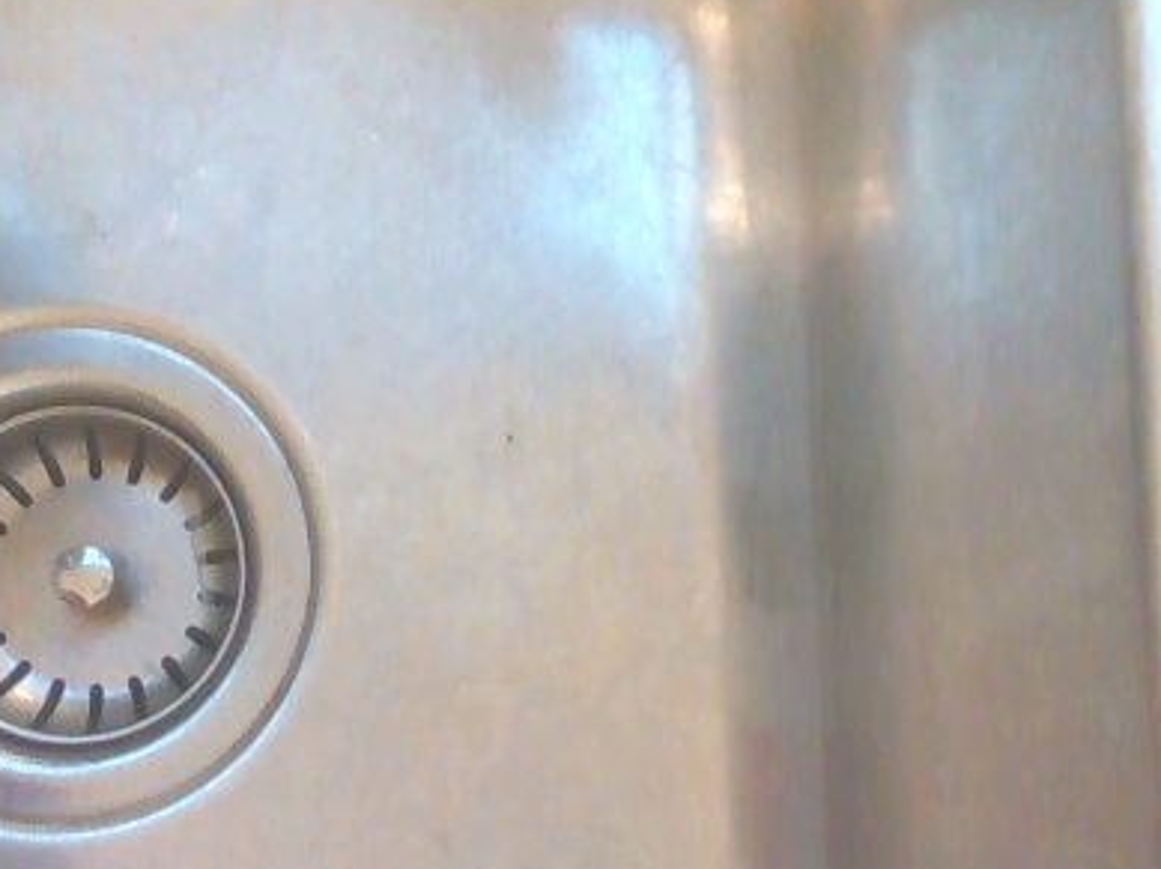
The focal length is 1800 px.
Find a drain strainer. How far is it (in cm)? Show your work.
Location: (73, 559)
Opposite edges: (48, 740), (103, 408)
Apparent size = sqrt((103 - 48)^2 + (740 - 408)^2) = 337 px
True size ≈ 7.8 cm
Depth = focal length * true size / apparent size = 1800 * 7.8 / 337 = 41.7 cm
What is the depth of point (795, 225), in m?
0.398
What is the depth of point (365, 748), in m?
0.404
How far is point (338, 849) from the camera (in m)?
0.402
